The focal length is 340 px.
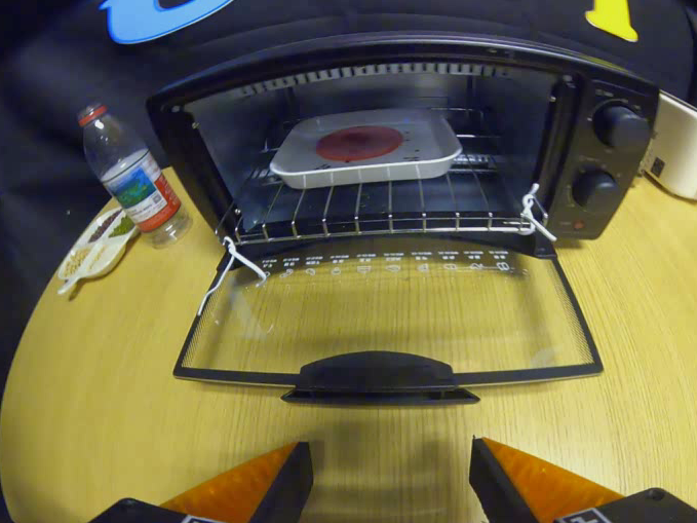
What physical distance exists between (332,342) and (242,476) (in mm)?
136

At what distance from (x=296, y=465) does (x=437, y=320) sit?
150 millimetres

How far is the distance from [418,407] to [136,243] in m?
0.383

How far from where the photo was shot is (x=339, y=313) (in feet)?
0.792

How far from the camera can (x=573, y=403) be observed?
6.49 inches

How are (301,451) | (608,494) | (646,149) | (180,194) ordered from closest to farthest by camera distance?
(608,494)
(301,451)
(646,149)
(180,194)

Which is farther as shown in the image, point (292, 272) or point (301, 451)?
point (292, 272)

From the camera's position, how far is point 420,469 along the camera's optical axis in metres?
0.159

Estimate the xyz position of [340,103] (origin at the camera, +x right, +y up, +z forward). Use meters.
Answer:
(-0.017, 0.228, 0.378)

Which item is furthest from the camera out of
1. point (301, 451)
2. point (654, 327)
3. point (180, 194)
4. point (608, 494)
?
point (180, 194)

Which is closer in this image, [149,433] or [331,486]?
[331,486]

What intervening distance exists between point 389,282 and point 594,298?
169 millimetres

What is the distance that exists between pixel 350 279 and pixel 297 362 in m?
0.082

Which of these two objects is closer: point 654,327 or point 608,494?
point 608,494

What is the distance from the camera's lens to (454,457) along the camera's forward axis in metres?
0.160

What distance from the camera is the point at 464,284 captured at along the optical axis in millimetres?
242

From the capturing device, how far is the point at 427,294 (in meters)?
0.241

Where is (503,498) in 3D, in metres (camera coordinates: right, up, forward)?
(0.050, -0.088, 0.075)

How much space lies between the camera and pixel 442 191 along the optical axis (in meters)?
0.288

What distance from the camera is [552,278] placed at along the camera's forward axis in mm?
233

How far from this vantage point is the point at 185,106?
0.179 m

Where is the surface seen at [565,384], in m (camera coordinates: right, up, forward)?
(0.144, -0.090, 0.175)

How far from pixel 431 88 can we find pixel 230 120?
244mm
